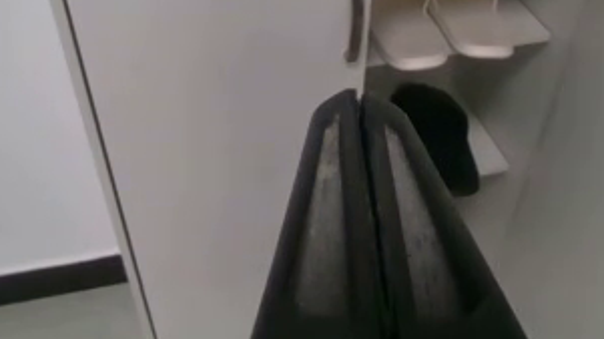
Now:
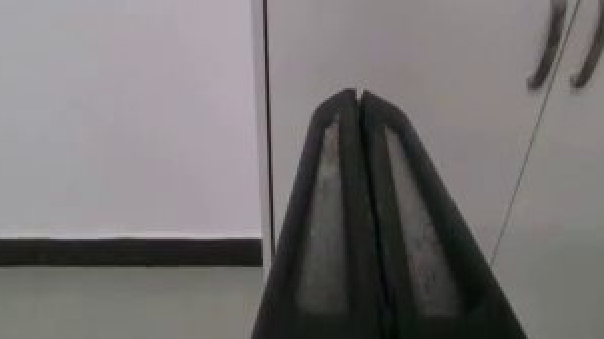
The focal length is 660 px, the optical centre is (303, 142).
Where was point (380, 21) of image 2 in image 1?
[188, 16]
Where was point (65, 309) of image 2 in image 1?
out of view
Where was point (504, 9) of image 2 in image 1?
out of view
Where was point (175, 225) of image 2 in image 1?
[42, 255]
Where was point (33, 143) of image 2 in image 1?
out of view
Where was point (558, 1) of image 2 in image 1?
out of view
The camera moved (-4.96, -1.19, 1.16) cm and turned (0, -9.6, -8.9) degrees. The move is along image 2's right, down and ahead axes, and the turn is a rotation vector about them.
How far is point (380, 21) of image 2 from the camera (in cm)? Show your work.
In image 1: (188, 16)
Lens distortion: small
Corrected for the turn = (188, 16) rotated by (0, 9.6, 8.9) degrees = (320, 10)
Shift in x = 320 - 380 = -60 px
Pixels from centre = 320 - 303 = 17 px
Depth = (focal length · move right - pixels from centre · move ahead) / shift = (660 · (-4.96) - 17 · 1.16) / (-60) = (-3273.6 - 19.72) / (-60) = -3293.32 / (-60) = 54.9 cm
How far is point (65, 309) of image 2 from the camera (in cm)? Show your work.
In image 1: out of view, so can't triangulate
Estimated depth ≈ 116.6 cm
